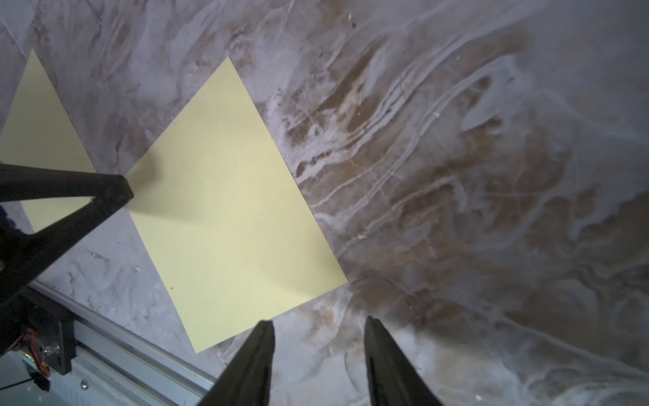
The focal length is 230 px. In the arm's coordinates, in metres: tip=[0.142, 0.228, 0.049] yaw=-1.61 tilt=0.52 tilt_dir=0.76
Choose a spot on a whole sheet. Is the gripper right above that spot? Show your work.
Whole sheet: pixel (228, 210)
Where the gripper would land: (346, 290)
Error right in the picture ≈ -0.083 m
Error up in the picture ≈ 0.038 m
Picture right, in the arm's axes = (cos(yaw), sin(yaw)) = (cos(-1.61), sin(-1.61)) = (-0.039, -0.999)
Picture up, in the arm's axes = (-sin(yaw), cos(yaw)) = (0.999, -0.039)
Move = error right * picture right + error up * picture up = -0.083 * (-0.039, -0.999) + 0.038 * (0.999, -0.039) = (0.041, 0.081) m
Goal = tip + move = (0.142, 0.228) + (0.041, 0.081) = (0.183, 0.309) m
Distance to move = sqrt(0.041^2 + 0.081^2) = 0.091 m
Lined up (within 0.02 m)? 0.091 >= 0.02, so no
